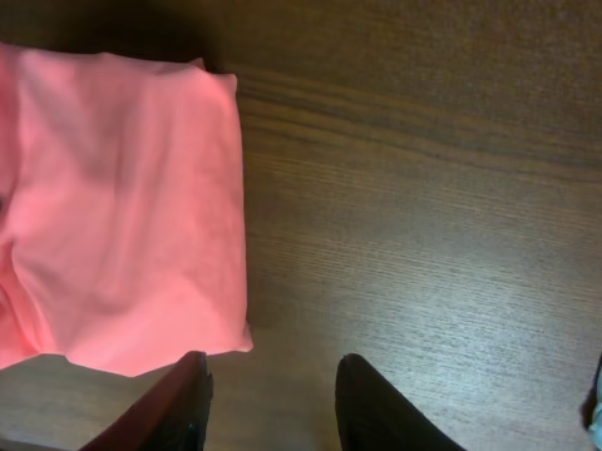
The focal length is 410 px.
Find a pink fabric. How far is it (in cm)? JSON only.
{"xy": [92, 137], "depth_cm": 20.2}
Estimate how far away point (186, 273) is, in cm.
21.9
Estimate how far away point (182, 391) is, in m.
0.072
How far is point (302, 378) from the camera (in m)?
0.312
